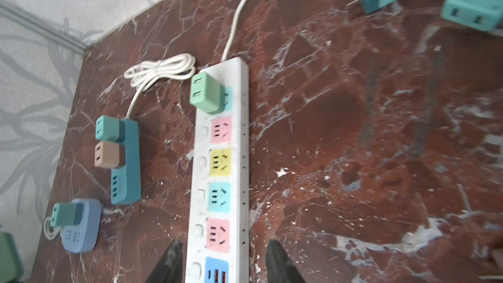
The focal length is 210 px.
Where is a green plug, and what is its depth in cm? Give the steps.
Location: (207, 95)
Edge pixels: (190, 91), (224, 94)
Size in the image = √((224 − 190)² + (94 − 91)²) = 34 px
Real size ≈ 4.8 cm
Distance = focal length × real size ÷ size in the image = 210 × 4.8 ÷ 34 = 29.6 cm
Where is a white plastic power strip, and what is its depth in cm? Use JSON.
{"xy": [217, 246], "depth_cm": 26.1}
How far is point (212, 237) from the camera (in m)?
0.268
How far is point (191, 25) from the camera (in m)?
0.448
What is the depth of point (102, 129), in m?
0.398
